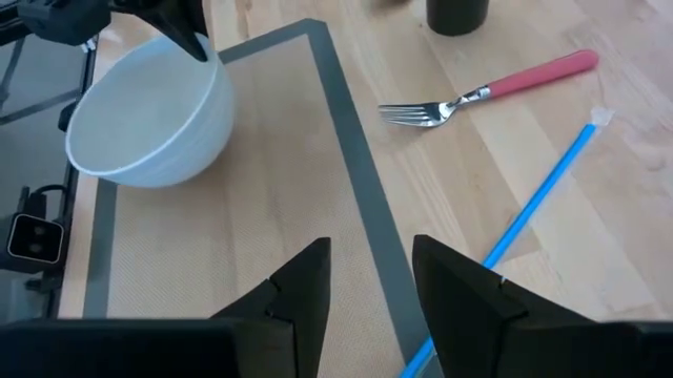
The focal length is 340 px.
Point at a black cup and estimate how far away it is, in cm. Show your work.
Position in the image: (456, 16)
Edge pixels: (427, 17), (485, 17)
Size in the image = 485 − 427 = 58 px
Actual size ≈ 5.6 cm
Distance from the camera = focal length × actual size / size in the image = 340 × 5.6 / 58 = 32.8 cm
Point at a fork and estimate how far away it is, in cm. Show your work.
Position in the image: (428, 114)
Edge pixels: (387, 121), (596, 64)
Size in the image = √((596 − 387)² + (121 − 64)²) = 217 px
Actual size ≈ 18.6 cm
Distance from the camera = focal length × actual size / size in the image = 340 × 18.6 / 217 = 29.1 cm
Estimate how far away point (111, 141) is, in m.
0.314
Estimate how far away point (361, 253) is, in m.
0.276
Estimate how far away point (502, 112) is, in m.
0.298
